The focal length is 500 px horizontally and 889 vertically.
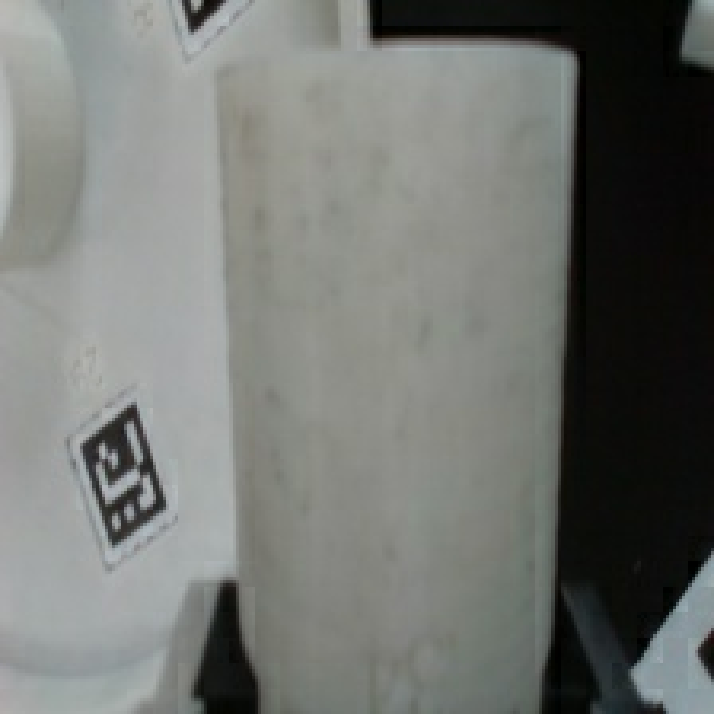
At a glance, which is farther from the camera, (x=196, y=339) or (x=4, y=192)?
(x=196, y=339)

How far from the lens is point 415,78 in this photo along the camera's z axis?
0.05 metres

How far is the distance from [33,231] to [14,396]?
0.120 feet

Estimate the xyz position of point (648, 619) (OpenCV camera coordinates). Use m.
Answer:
(0.085, 0.045, 0.150)

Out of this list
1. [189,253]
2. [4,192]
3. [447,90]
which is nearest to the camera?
[447,90]

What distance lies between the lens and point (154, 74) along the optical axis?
13.5 cm

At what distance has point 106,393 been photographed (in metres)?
0.15

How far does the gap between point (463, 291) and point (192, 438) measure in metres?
0.11

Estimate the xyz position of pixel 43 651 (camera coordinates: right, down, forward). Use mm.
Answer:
(-100, 53, 158)

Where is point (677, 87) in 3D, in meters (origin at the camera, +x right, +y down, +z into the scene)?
(0.082, -0.039, 0.131)

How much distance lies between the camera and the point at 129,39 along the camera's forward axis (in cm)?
13.5

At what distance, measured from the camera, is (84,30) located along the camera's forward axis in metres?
0.14

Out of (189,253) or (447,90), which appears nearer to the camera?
(447,90)

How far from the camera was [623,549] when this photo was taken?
0.15m

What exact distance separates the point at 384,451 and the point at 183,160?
0.10 meters

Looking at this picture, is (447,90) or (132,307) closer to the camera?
(447,90)

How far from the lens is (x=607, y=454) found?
145mm

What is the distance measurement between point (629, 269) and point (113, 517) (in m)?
0.15

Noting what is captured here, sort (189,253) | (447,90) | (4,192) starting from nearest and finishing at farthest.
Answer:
(447,90)
(4,192)
(189,253)

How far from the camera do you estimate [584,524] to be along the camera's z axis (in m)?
0.15

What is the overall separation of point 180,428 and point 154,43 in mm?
60

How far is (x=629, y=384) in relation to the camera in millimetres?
142

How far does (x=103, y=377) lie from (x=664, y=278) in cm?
15.8
